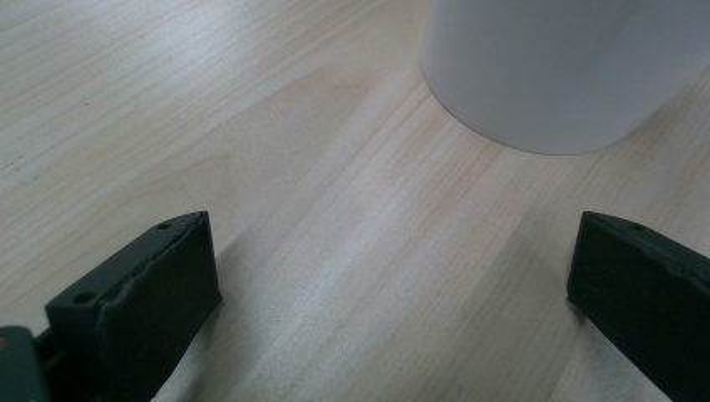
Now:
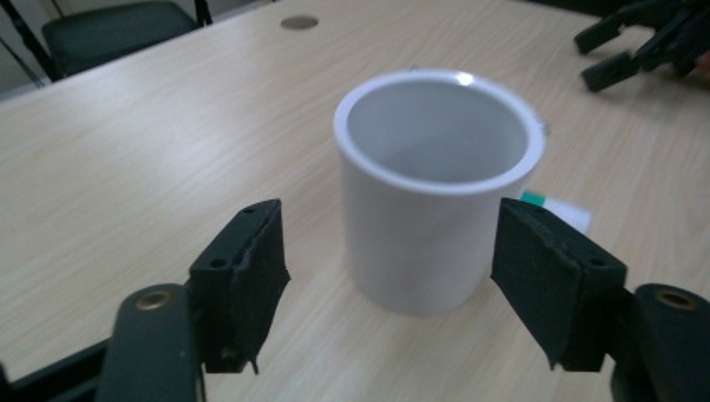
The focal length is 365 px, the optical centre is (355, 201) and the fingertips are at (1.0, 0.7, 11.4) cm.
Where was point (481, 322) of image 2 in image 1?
[659, 168]
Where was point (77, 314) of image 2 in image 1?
out of view
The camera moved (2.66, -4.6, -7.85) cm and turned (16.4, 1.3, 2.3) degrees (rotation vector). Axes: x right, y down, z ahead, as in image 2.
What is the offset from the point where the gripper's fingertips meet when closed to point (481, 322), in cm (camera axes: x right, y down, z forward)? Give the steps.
Match in image 1: (659, 168)
Lens distortion: small
Corrected for the turn = (659, 168) rotated by (-16.4, -1.3, -2.3) degrees = (649, 261)
Disparity in x = 649 - 481 = 168 px
Pixels from centre = 649 - 355 = 294 px
Depth = (focal length · move right - pixels from centre · move ahead) / disparity = (365 · 2.66 - 294 · (-7.85)) / 168 = (970.9 - (-2307.9)) / 168 = 3278.8 / 168 = 19.5 cm
Right of the camera = (x - centre x) · depth / focal length = (481 - 355) · 19.5 / 365 = 6.7 cm
Down from the camera = (y - centre y) · depth / focal length = (322 - 201) · 19.5 / 365 = 6.5 cm
Offset = (right, down, depth) - fingertips = (6.7, 6.5, 19.5) - (1.0, 0.7, 11.4) = (5.7, 5.8, 8.1) cm
Between the fingers? no
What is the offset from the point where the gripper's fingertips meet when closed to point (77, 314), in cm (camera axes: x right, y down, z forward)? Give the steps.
Match in image 1: out of view, so can't triangulate
Depth ≈ 19.9 cm
Right of the camera = (x - centre x) · depth / focal length = (77 - 355) · 19.9 / 365 = -15.2 cm
Down from the camera = (y - centre y) · depth / focal length = (314 - 201) · 19.9 / 365 = 6.2 cm
Offset = (right, down, depth) - fingertips = (-15.2, 6.2, 19.9) - (1.0, 0.7, 11.4) = (-16.2, 5.5, 8.5) cm
Between the fingers? no
